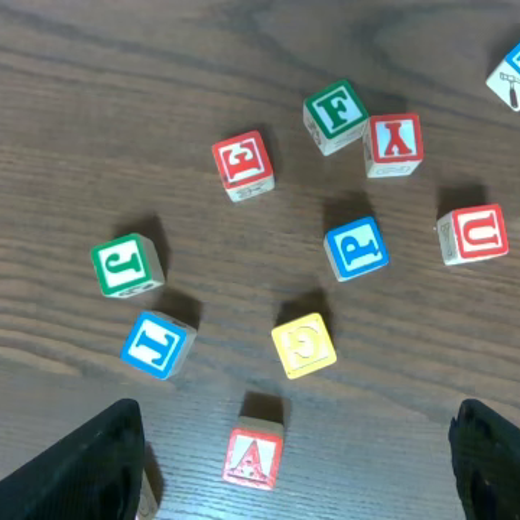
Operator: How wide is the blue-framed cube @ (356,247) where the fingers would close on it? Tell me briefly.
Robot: Close to 3.2 centimetres.
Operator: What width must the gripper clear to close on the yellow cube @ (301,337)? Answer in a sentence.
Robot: It's about 3.0 centimetres across.
